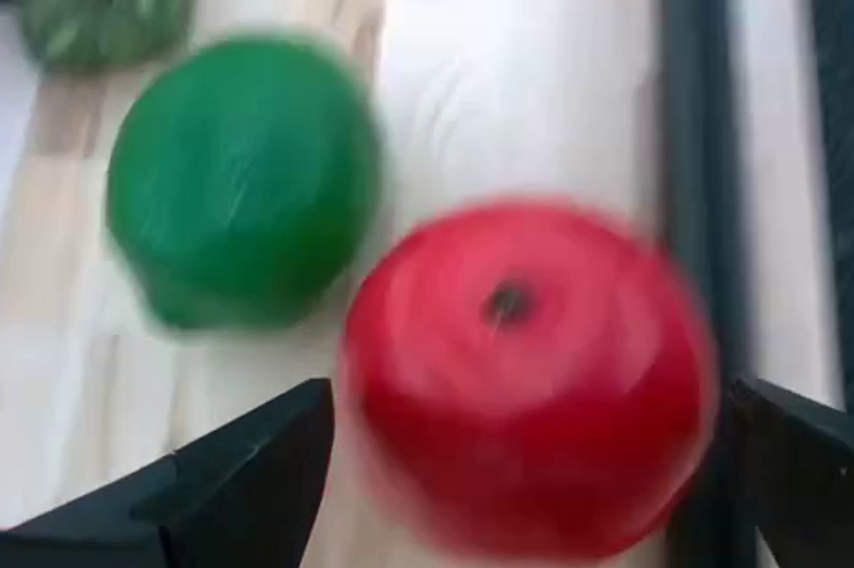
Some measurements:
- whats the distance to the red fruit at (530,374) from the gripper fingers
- 0.012m
